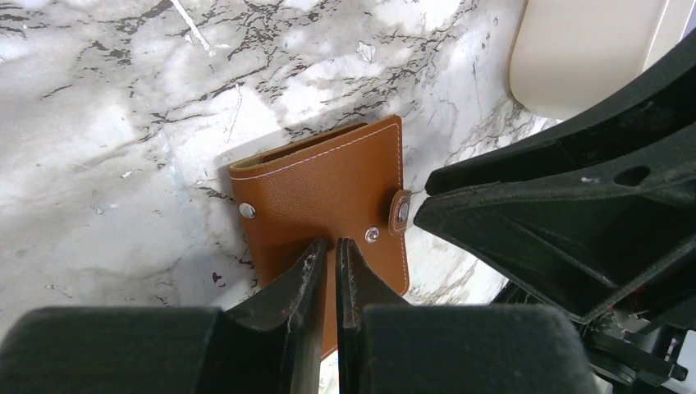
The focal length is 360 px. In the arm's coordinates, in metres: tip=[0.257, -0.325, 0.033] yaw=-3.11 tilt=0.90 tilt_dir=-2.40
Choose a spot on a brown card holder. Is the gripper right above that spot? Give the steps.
Brown card holder: pixel (320, 186)
Spot straight below the gripper: (305, 232)
Gap right in the image ≈ -0.002 m
Gap up in the image ≈ 0.025 m
Image right, in the arm's axes = (cos(yaw), sin(yaw)) = (cos(-3.11), sin(-3.11)) = (-1.000, -0.032)
Image up, in the arm's axes = (-sin(yaw), cos(yaw)) = (0.032, -1.000)
Move = gap right * image right + gap up * image up = -0.002 * (-1.000, -0.032) + 0.025 * (0.032, -1.000) = (0.003, -0.025) m
Goal = tip + move = (0.257, -0.325) + (0.003, -0.025) = (0.260, -0.350) m
Distance to move = sqrt(0.003^2 + (-0.025)^2) = 0.025 m
Lined up (within 0.02 m)? 0.025 >= 0.02, so no
